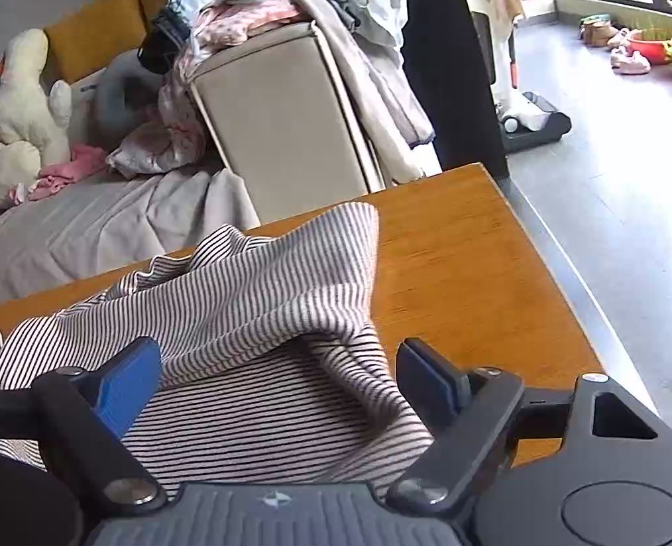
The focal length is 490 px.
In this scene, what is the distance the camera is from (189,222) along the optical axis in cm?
90.3

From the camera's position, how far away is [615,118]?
157.6cm

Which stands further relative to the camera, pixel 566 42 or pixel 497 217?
pixel 566 42

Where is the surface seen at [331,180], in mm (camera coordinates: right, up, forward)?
(-8, 165, 877)

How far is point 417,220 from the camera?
1.213 ft

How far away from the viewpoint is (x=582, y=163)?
140.3 cm

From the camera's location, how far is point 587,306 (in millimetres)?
936

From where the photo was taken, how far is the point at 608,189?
49.39 inches

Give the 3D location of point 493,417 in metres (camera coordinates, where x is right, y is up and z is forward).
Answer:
(0.027, -0.025, 0.079)

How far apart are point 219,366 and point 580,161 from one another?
58.59 inches

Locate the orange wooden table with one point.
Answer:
(456, 258)

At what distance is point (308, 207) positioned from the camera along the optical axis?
0.902 metres

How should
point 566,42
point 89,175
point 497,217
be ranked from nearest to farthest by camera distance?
point 497,217 < point 89,175 < point 566,42

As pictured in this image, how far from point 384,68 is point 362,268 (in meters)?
0.894

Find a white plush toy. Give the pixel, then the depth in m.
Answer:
[19,105], 1.273 m

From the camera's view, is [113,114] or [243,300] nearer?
[243,300]

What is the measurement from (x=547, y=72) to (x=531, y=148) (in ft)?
3.126

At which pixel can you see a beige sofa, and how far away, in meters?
(284, 99), 0.793 meters

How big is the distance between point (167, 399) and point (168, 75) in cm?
78.3

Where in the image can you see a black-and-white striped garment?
(258,311)

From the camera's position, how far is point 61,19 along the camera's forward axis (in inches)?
55.86
